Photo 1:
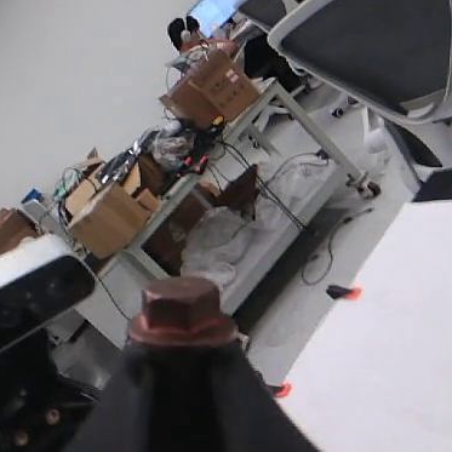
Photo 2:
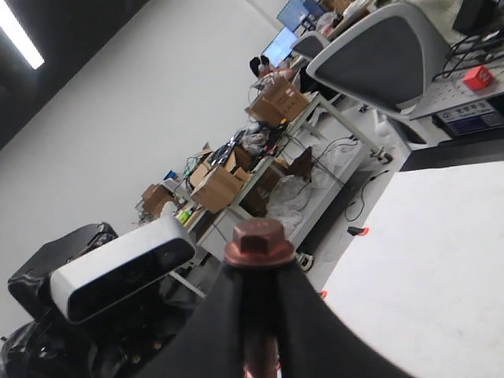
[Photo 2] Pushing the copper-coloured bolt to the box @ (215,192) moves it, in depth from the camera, farther
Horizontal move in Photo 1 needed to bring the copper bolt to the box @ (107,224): left.
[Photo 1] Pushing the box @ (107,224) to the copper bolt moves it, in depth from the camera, closer
